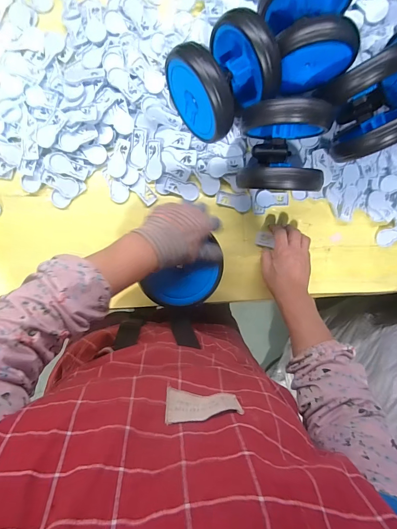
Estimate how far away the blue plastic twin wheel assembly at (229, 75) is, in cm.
44.0
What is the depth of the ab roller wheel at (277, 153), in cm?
48.9
